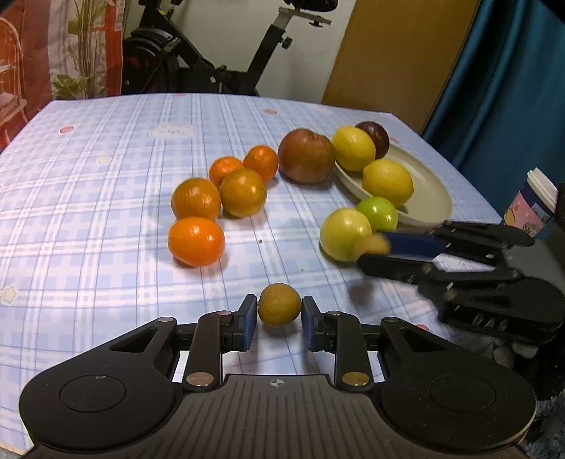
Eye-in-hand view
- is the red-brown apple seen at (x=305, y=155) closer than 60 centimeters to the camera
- yes
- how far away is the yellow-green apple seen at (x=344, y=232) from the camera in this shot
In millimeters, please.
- 213 millimeters
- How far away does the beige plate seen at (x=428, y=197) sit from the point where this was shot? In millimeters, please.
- 343 millimeters
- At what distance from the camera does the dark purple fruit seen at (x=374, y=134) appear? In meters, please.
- 0.330 meters
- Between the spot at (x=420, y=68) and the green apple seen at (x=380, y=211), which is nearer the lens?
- the green apple seen at (x=380, y=211)
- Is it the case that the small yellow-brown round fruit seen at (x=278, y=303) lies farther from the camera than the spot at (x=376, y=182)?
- no
